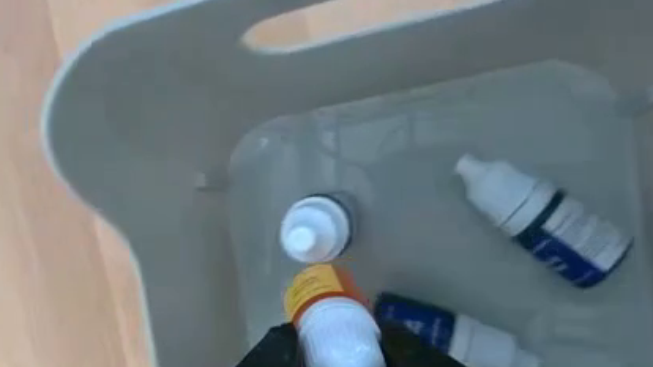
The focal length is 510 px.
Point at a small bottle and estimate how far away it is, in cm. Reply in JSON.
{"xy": [573, 241], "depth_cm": 14.1}
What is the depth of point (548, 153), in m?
0.145
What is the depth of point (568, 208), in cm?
14.2
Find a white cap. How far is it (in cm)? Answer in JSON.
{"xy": [317, 219], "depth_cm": 12.4}
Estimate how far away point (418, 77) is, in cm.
14.8
